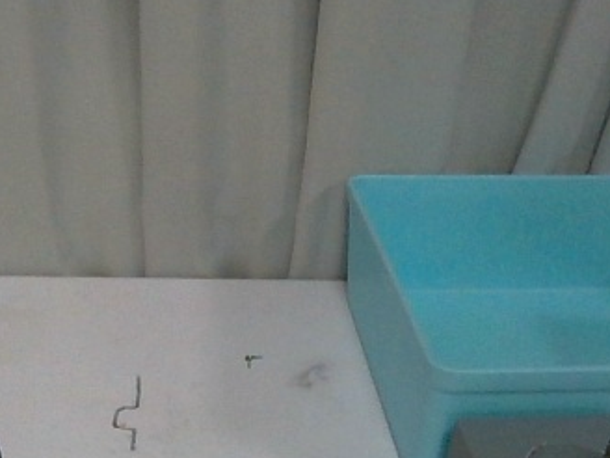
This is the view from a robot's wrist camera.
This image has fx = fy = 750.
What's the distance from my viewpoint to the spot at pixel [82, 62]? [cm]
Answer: 50.7 centimeters
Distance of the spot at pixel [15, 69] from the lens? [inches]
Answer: 19.4 inches
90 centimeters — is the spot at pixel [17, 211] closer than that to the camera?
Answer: yes
